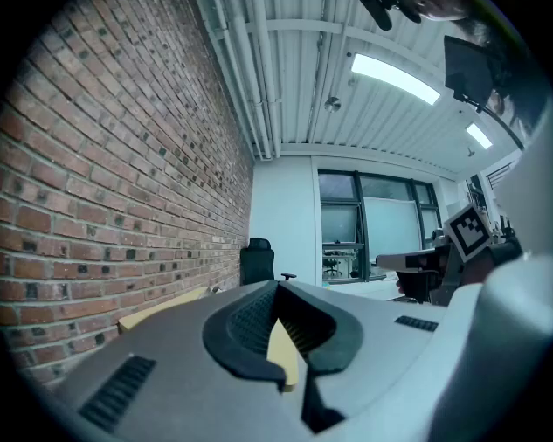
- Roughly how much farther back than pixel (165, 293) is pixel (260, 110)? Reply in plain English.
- 0.73 metres more distance.
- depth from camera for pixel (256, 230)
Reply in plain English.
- Maybe 2.07 metres.
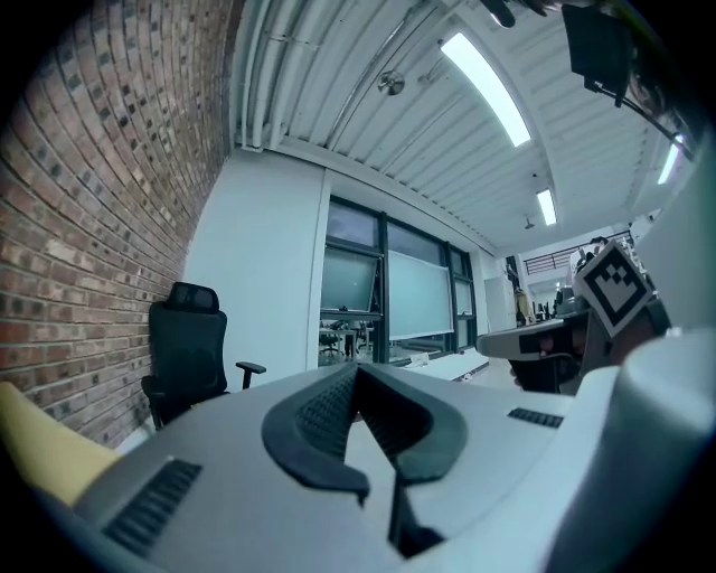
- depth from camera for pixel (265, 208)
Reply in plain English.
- Maybe 1.37 metres.
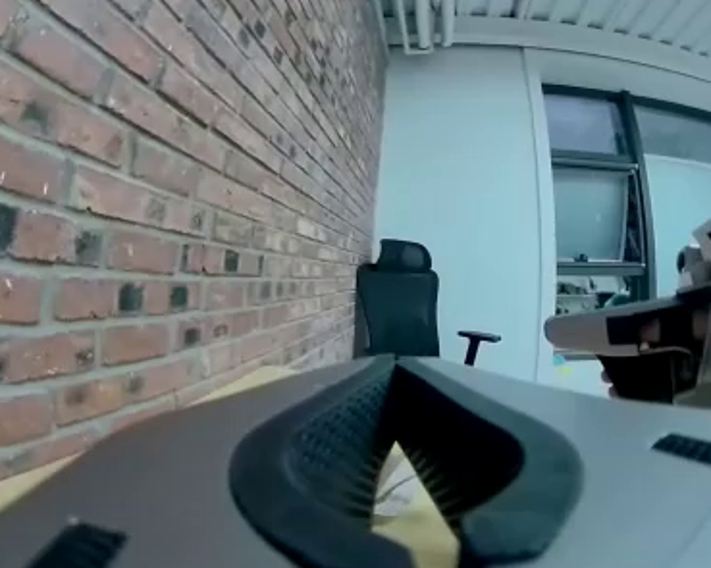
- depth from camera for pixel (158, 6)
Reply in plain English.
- Maybe 0.24 metres.
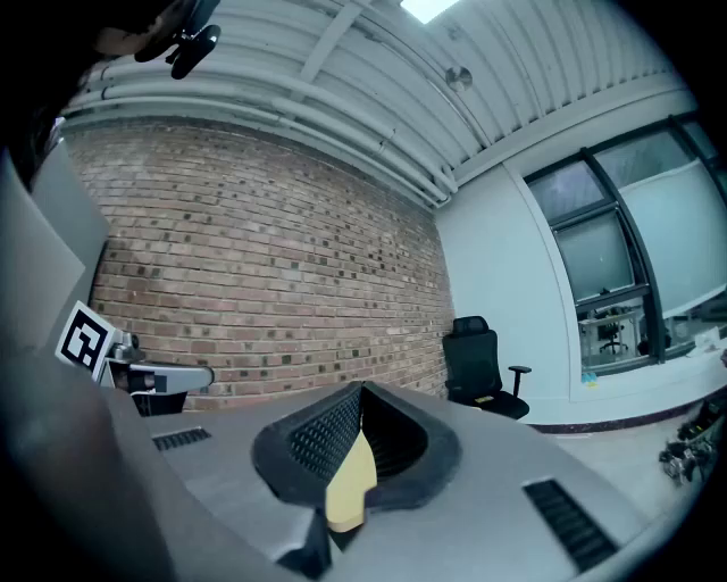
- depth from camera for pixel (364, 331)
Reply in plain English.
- Maybe 1.02 metres.
